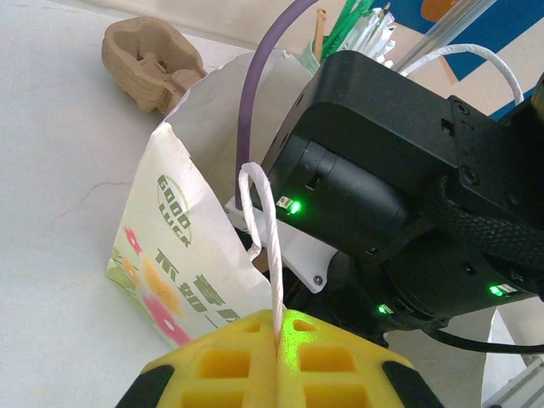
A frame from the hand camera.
Can you tell me which is farther away, the spot at pixel x=249, y=252 or the spot at pixel x=16, y=252?
1: the spot at pixel x=16, y=252 2: the spot at pixel x=249, y=252
1
Along the viewing direction, how far away is the spot at pixel x=376, y=33?
1: 45.7 cm 2: 23.1 cm
1
Which of the spot at pixel x=323, y=184 and the spot at pixel x=112, y=184 is at the front, depth-wise?
1: the spot at pixel x=323, y=184 2: the spot at pixel x=112, y=184
1
Is the spot at pixel x=500, y=17 more distant from the camera than 50 cm?
1: Yes 2: No
1
How long would a straight line from the spot at pixel x=513, y=104 to the spot at pixel x=112, y=184 be?
1: 78.4 cm 2: 275.9 cm 3: 147.1 cm
1
